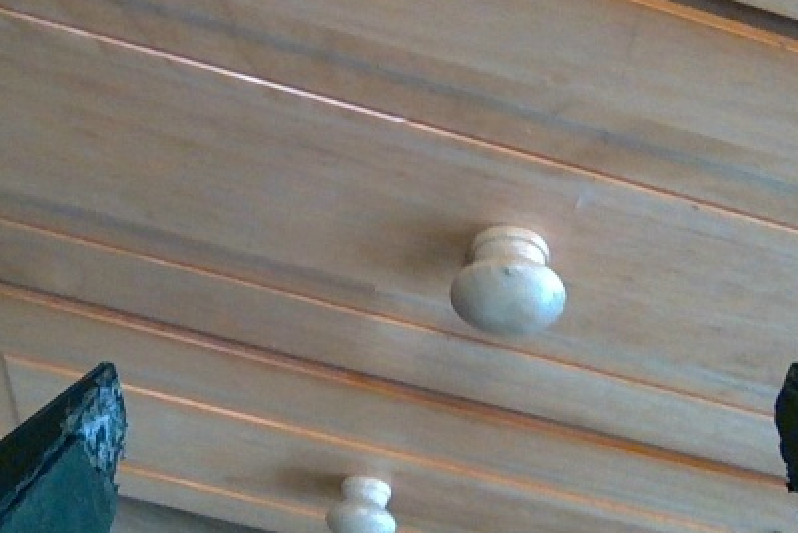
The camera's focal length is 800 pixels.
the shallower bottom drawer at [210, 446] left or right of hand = left
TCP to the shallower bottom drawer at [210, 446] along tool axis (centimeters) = 13.3
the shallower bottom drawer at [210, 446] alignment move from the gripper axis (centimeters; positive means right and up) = [-6.8, -15.3]
